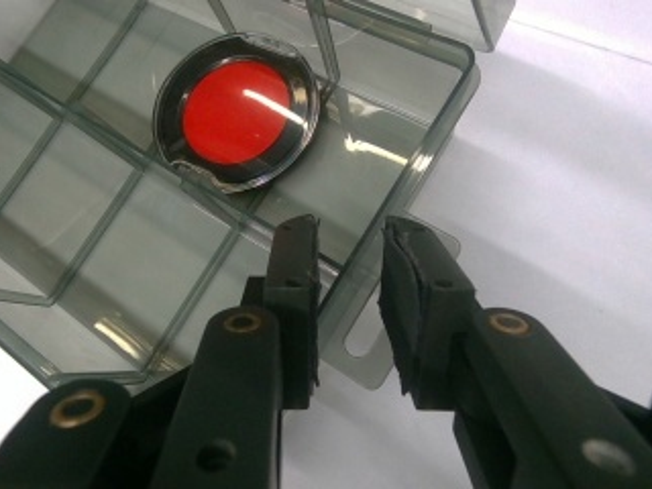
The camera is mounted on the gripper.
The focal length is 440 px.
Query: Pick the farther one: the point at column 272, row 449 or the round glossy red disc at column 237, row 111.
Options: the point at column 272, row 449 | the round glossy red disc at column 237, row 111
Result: the round glossy red disc at column 237, row 111
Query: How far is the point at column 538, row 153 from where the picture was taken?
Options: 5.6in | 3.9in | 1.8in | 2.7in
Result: 5.6in
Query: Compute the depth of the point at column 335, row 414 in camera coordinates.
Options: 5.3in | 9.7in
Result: 5.3in
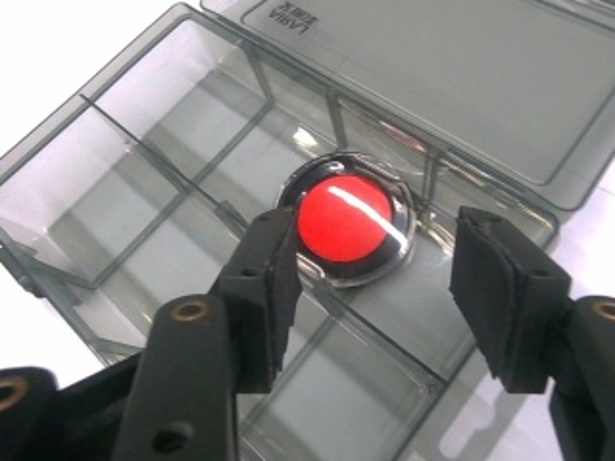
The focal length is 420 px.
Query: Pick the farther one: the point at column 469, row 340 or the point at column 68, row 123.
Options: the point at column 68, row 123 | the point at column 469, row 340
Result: the point at column 68, row 123
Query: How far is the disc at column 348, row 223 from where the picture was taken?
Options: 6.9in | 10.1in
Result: 6.9in
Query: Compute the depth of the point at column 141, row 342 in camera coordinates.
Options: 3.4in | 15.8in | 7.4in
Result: 7.4in
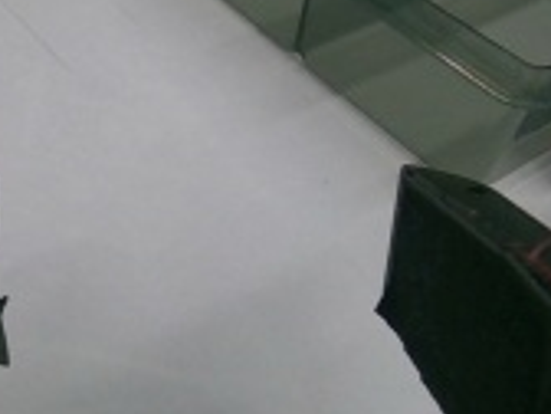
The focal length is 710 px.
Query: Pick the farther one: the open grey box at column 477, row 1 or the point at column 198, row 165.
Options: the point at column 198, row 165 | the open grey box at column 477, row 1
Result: the open grey box at column 477, row 1
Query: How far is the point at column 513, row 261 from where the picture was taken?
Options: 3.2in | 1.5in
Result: 3.2in
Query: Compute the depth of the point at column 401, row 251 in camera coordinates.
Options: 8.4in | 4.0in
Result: 4.0in
